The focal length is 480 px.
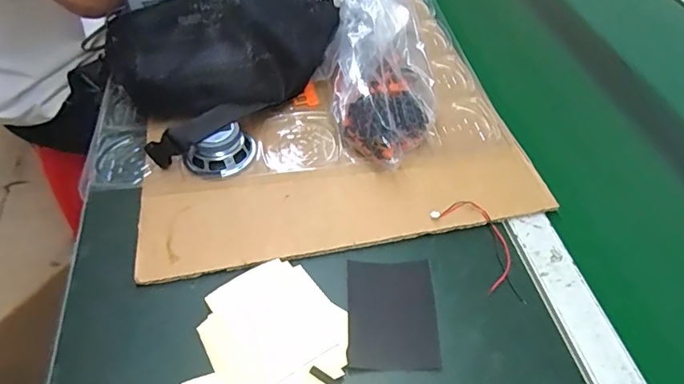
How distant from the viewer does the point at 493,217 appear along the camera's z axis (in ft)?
1.505

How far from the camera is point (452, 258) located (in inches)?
17.08

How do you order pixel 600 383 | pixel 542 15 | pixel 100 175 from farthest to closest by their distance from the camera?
pixel 542 15, pixel 100 175, pixel 600 383

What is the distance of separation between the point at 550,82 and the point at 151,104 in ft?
4.260

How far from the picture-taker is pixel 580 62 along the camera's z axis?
141.7cm

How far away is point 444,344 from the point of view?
0.382 metres

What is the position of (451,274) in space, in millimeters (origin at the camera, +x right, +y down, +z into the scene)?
(96, 73, 423)

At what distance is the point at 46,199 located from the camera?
132.7 centimetres

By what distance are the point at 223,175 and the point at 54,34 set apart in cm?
51.5

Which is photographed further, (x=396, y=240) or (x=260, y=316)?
(x=396, y=240)

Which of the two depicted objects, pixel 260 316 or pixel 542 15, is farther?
pixel 542 15

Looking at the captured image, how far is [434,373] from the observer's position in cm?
36.8

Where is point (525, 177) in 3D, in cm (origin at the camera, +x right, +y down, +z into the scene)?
(18.4, -1.5, 48.7)

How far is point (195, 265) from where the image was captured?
0.423 m

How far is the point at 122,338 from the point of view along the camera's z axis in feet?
1.281

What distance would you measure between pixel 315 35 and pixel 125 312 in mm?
371

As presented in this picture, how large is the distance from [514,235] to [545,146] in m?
1.214

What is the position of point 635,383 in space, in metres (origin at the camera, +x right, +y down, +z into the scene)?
(0.220, 0.144, 0.362)

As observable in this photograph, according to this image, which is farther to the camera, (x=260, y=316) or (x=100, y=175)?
(x=100, y=175)

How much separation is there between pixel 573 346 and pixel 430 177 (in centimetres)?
19.6

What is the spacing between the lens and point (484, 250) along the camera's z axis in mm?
440

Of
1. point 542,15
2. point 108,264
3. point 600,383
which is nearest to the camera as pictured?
point 600,383

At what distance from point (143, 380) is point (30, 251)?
112.8 cm
